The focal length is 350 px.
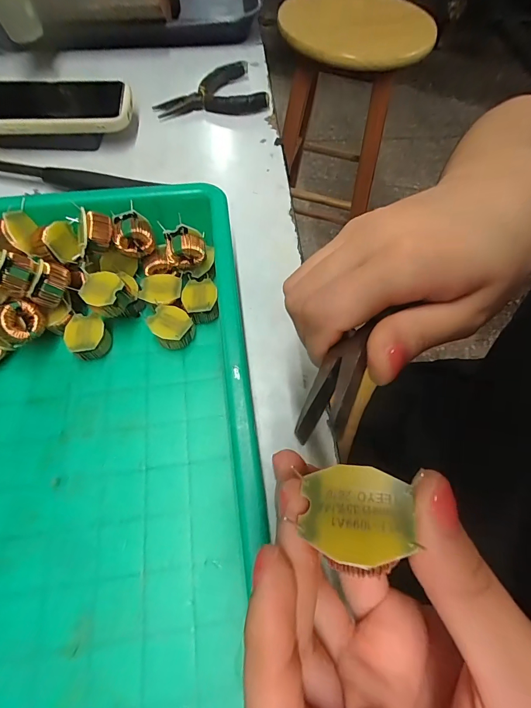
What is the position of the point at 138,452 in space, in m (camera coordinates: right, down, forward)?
(-0.081, 0.062, 0.220)

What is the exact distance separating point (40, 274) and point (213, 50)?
0.451 metres

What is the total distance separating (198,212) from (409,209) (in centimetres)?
16.7

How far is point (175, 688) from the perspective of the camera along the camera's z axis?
6.61 inches

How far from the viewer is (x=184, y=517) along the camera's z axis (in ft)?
0.664

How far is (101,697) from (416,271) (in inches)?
9.43

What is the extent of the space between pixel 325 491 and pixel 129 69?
60.4cm

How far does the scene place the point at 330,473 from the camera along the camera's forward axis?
0.103 m

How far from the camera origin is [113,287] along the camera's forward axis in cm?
22.9

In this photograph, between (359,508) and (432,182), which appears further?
(432,182)

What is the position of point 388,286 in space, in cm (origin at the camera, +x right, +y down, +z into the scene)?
(4.5, -2.5, 12.7)

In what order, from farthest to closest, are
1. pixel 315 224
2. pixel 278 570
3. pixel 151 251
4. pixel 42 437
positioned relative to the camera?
pixel 315 224 > pixel 151 251 > pixel 42 437 > pixel 278 570

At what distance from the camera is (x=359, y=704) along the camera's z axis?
0.319ft

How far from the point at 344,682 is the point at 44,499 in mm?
184

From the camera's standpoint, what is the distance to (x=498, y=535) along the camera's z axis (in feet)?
0.656

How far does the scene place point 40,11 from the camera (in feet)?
1.388

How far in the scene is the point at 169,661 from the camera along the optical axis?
0.173 metres

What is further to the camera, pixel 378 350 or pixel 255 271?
pixel 255 271

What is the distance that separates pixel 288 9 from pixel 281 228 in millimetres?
613

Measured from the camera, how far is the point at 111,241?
24.2 centimetres

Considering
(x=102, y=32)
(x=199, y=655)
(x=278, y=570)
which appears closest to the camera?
(x=278, y=570)

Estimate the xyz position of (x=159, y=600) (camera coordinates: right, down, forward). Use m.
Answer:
(-0.056, 0.131, 0.184)

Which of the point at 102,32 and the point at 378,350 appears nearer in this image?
the point at 378,350
